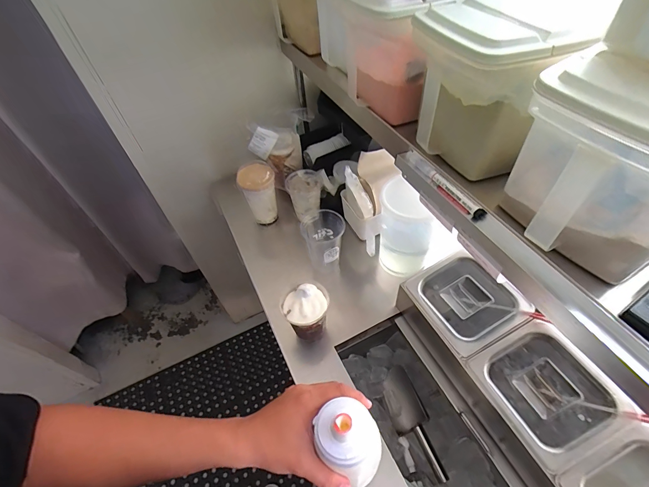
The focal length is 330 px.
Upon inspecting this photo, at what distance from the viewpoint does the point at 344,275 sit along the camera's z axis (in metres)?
0.970

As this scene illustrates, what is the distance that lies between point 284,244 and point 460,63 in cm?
73.3

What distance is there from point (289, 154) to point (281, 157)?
24 millimetres

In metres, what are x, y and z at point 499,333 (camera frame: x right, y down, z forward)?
(0.298, 0.152, 0.554)

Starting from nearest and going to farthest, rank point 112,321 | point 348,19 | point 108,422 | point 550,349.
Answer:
point 108,422, point 348,19, point 550,349, point 112,321

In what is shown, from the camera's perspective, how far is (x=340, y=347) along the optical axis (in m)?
0.694

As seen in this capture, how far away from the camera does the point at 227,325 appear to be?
5.242 ft

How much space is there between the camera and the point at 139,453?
0.357 meters

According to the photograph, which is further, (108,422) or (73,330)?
(73,330)

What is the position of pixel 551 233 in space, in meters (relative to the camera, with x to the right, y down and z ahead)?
(0.227, -0.010, 0.326)

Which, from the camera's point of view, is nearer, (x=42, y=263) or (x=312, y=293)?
(x=312, y=293)

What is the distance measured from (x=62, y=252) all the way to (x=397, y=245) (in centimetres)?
127.1

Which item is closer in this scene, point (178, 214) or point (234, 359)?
point (178, 214)

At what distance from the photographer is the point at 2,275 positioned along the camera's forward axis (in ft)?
3.651

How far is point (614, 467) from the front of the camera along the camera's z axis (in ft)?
1.432

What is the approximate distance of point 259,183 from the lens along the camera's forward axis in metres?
0.763

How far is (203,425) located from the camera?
0.389 metres

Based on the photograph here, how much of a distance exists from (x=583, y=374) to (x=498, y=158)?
1.198 ft

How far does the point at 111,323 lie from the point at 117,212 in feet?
2.049

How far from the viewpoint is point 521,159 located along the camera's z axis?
1.212 ft

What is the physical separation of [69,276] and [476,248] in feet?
4.811

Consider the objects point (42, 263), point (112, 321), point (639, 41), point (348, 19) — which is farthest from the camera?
point (112, 321)

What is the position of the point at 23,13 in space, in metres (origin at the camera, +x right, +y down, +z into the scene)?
(-0.590, -0.451, 0.638)
